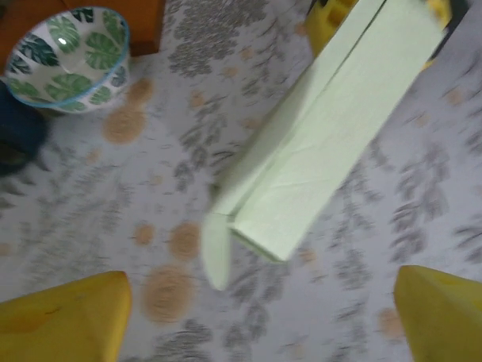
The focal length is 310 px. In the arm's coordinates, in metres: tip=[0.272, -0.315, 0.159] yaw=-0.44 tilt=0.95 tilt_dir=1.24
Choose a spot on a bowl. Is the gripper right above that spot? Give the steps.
Bowl: pixel (67, 67)
Spot straight below the gripper: (293, 312)
Error right in the image ≈ -0.226 m
Error up in the image ≈ 0.243 m
Image right, in the arm's axes = (cos(yaw), sin(yaw)) = (cos(-0.44), sin(-0.44)) = (0.905, -0.426)
Image up, in the arm's axes = (-sin(yaw), cos(yaw)) = (0.426, 0.905)
Move = error right × image right + error up × image up = -0.226 × (0.905, -0.426) + 0.243 × (0.426, 0.905) = (-0.101, 0.316) m
Goal = tip + move = (0.272, -0.315) + (-0.101, 0.316) = (0.171, 0.001) m
Distance to move = √((-0.101)² + 0.316²) = 0.332 m
Lined up (within 0.02 m)? 0.332 ≥ 0.02, so no
